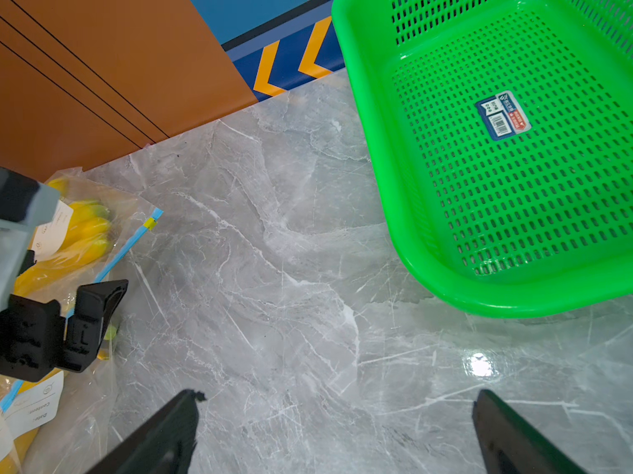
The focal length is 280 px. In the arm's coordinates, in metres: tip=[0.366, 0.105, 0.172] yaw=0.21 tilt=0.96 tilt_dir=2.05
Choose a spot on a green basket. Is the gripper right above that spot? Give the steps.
Green basket: pixel (551, 300)
Spot straight below the gripper: (406, 396)
Error right in the picture ≈ 0.089 m
Error up in the picture ≈ 0.042 m
Picture right, in the arm's axes = (cos(yaw), sin(yaw)) = (cos(0.21), sin(0.21)) = (0.978, 0.208)
Picture up, in the arm's axes = (-sin(yaw), cos(yaw)) = (-0.208, 0.978)
Move = error right × picture right + error up × picture up = 0.089 × (0.978, 0.208) + 0.042 × (-0.208, 0.978) = (0.078, 0.060) m
Target = tip + move = (0.366, 0.105) + (0.078, 0.060) = (0.444, 0.165) m
Length of the move = √(0.078² + 0.060²) = 0.098 m
Lined up (within 0.02 m)? 0.098 ≥ 0.02, so no
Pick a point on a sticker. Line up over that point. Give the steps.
Sticker: pixel (502, 115)
Spot straight below the gripper: (406, 396)
Error right in the picture ≈ 0.123 m
Error up in the picture ≈ 0.243 m
Picture right, in the arm's axes = (cos(yaw), sin(yaw)) = (cos(0.21), sin(0.21)) = (0.978, 0.208)
Picture up, in the arm's axes = (-sin(yaw), cos(yaw)) = (-0.208, 0.978)
Move = error right × picture right + error up × picture up = 0.123 × (0.978, 0.208) + 0.243 × (-0.208, 0.978) = (0.070, 0.263) m
Target = tip + move = (0.366, 0.105) + (0.070, 0.263) = (0.436, 0.368) m
Length of the move = √(0.070² + 0.263²) = 0.272 m
Lined up before moving (within 0.02 m)? 0.272 ≥ 0.02, so no
